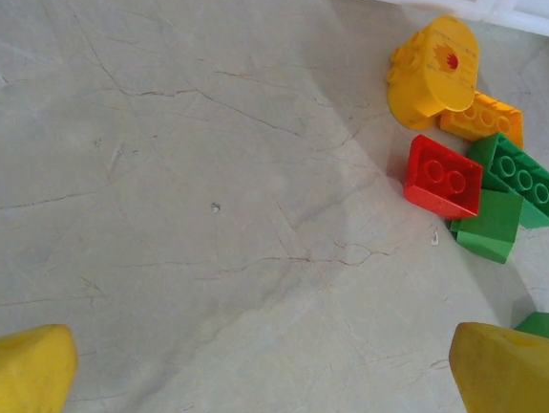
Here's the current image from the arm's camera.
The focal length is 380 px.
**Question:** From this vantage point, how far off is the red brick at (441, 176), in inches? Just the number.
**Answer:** 8.3

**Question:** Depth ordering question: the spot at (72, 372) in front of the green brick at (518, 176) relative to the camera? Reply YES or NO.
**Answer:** YES

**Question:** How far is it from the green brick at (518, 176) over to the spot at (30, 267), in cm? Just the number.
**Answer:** 27.7

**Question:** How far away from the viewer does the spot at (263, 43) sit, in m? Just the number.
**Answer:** 0.208

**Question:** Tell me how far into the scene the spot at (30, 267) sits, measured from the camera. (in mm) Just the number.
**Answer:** 145

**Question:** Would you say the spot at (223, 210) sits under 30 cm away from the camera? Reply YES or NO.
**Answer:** YES

